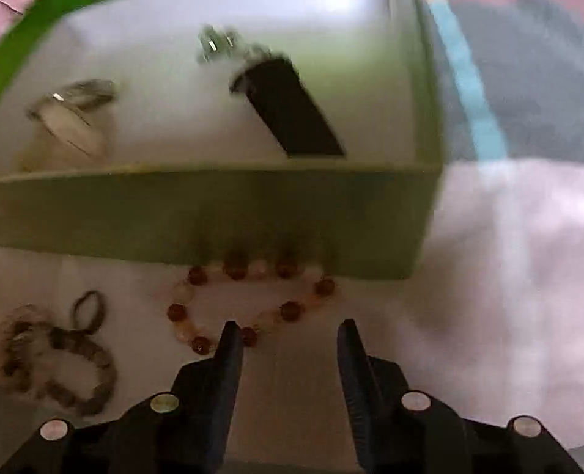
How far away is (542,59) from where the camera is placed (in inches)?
7.28

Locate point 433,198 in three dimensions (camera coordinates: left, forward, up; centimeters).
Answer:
(-3.6, 9.0, 1.0)

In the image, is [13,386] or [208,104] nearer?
[13,386]

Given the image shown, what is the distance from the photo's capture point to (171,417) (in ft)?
0.24

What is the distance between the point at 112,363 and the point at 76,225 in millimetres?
62

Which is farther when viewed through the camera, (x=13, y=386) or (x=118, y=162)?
(x=118, y=162)

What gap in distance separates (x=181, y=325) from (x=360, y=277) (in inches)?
2.98

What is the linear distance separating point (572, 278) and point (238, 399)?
0.485 feet

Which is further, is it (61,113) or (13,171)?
(13,171)

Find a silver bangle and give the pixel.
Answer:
(74, 96)

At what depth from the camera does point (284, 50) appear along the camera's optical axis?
21.5 cm

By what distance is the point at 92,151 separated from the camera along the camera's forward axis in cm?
18.9

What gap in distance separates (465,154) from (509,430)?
0.13 m

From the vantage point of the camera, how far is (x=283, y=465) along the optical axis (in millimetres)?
119

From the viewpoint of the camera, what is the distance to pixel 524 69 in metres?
0.18

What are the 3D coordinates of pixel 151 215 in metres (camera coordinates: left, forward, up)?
(0.046, 0.118, 0.007)

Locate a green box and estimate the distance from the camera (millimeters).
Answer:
[187,218], 116 millimeters

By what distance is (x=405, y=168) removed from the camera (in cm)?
8.1

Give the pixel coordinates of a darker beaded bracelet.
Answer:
(57,365)

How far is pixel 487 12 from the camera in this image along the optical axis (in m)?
0.21

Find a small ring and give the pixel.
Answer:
(89,309)
